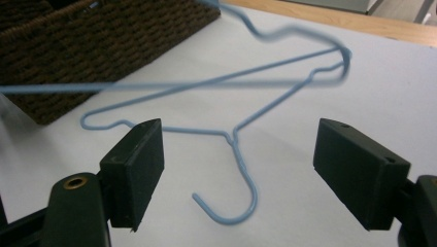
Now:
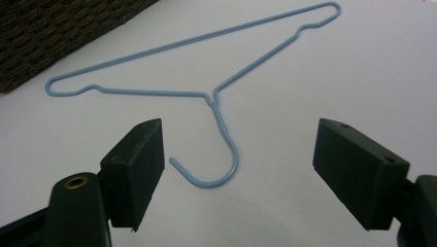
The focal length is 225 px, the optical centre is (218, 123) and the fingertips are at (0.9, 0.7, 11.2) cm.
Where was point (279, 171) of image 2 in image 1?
[296, 210]
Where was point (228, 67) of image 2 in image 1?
[246, 107]
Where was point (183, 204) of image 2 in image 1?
[205, 239]
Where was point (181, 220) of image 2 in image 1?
out of view
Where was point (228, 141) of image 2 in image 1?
[246, 179]
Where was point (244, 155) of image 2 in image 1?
[262, 194]
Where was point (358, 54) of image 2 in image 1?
[368, 97]
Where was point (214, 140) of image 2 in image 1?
[234, 178]
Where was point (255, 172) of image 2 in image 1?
[272, 211]
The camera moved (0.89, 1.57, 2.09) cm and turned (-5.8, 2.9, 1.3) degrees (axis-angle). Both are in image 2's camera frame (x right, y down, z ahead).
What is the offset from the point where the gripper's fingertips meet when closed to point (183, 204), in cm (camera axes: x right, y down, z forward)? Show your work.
Match in image 1: (205, 239)
Lens distortion: small
With the camera's turn undone = (205, 239) rotated by (5.8, -2.9, -1.3) degrees = (197, 212)
Disparity in x = 197 - 183 = 14 px
Pixels from centre = 197 - 218 = -21 px
Depth = (focal length · move right - pixels from centre · move ahead) / disparity = (225 · 0.89 - (-21) · 2.09) / 14 = (200.25 - (-43.89)) / 14 = 244.14 / 14 = 17.4 cm
Right of the camera = (x - centre x) · depth / focal length = (183 - 218) · 17.4 / 225 = -2.7 cm
Down from the camera = (y - centre y) · depth / focal length = (204 - 123) · 17.4 / 225 = 6.3 cm
Offset = (right, down, depth) - fingertips = (-2.7, 6.3, 17.4) - (0.9, 0.7, 11.2) = (-3.6, 5.6, 6.2) cm
Between the fingers? no
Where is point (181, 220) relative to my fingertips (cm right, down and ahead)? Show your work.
Match in image 1: out of view, so can't triangulate
Depth ≈ 17.1 cm
Right of the camera = (x - centre x) · depth / focal length = (181 - 218) · 17.1 / 225 = -2.8 cm
Down from the camera = (y - centre y) · depth / focal length = (220 - 123) · 17.1 / 225 = 7.4 cm
Offset = (right, down, depth) - fingertips = (-2.8, 7.4, 17.1) - (0.9, 0.7, 11.2) = (-3.7, 6.7, 5.9) cm
Between the fingers? no
